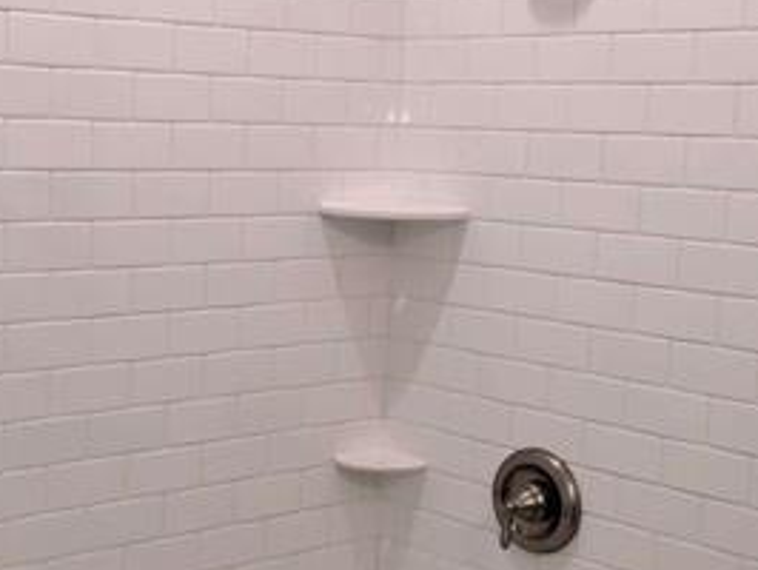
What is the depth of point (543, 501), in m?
2.455
